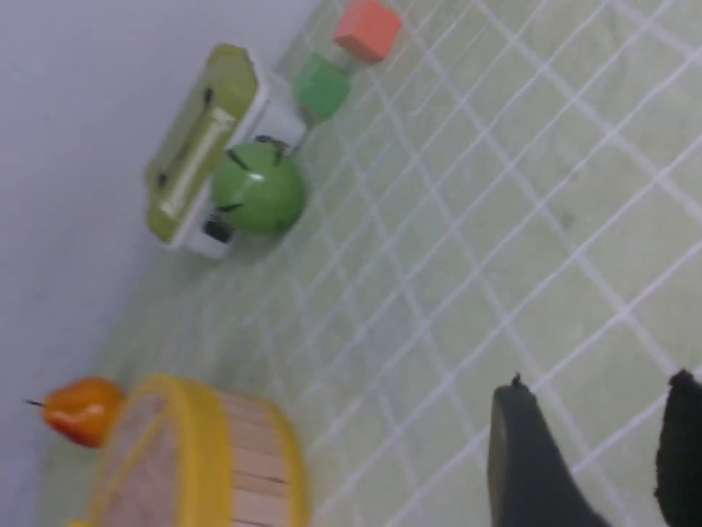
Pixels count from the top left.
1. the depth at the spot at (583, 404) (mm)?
It's roughly 272 millimetres from the lens.
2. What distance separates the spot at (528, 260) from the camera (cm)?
I'd say 32.2 centimetres.
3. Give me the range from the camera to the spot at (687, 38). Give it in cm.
About 29.4 centimetres from the camera.
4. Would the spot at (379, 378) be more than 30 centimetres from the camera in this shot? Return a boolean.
true
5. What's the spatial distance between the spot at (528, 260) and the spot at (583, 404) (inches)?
They're about 3.1 inches apart.
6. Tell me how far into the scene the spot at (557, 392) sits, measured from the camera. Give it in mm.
284 millimetres from the camera.
